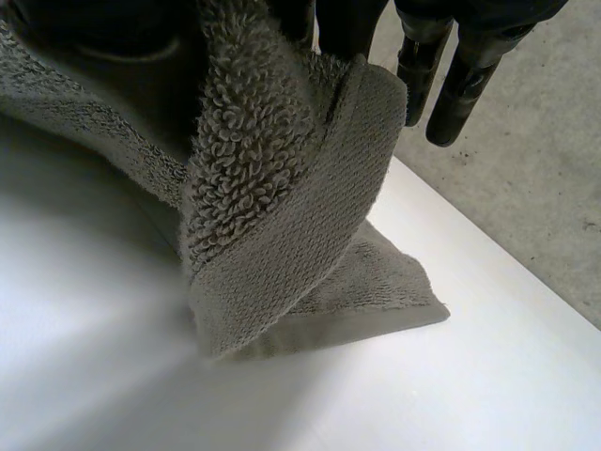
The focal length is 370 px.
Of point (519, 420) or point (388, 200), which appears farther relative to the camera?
point (388, 200)

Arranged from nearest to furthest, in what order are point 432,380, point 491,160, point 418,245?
point 432,380
point 418,245
point 491,160

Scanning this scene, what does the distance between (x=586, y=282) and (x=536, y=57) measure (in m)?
0.344

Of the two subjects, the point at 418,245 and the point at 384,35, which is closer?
the point at 418,245

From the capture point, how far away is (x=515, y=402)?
34.2 centimetres

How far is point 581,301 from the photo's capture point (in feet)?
1.834

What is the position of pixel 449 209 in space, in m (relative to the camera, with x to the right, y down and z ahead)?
(0.253, -0.021, 0.614)

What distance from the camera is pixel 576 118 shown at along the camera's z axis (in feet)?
1.729

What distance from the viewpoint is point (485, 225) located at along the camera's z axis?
0.618 m

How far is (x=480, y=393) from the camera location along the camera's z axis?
32.9cm

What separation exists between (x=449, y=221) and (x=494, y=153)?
13.6cm

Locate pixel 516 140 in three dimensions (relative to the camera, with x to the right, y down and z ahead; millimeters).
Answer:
(343, -128, 573)

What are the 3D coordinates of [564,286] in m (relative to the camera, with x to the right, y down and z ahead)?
(0.415, 0.099, 0.568)

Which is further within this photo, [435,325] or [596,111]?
[596,111]

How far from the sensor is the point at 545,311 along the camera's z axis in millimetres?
506

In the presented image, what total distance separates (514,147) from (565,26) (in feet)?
0.566

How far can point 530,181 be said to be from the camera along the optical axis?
0.572 meters

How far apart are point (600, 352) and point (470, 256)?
0.692ft

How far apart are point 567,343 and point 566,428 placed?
15.8 centimetres

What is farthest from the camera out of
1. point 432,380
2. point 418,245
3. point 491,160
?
point 491,160

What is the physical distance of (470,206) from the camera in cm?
62.7

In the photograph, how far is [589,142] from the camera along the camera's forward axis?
523 millimetres

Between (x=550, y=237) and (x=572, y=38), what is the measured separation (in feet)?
0.938
